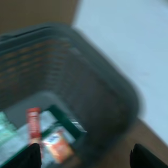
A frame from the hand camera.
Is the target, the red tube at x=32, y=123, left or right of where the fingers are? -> left
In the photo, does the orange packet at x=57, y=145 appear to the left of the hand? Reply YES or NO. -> YES
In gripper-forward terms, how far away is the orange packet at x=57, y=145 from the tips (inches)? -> about 11.2 in
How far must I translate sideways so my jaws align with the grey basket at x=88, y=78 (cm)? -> right 1.0 cm
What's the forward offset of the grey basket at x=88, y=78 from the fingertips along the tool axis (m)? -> about 0.337 m
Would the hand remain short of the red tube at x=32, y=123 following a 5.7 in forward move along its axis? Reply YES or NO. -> YES
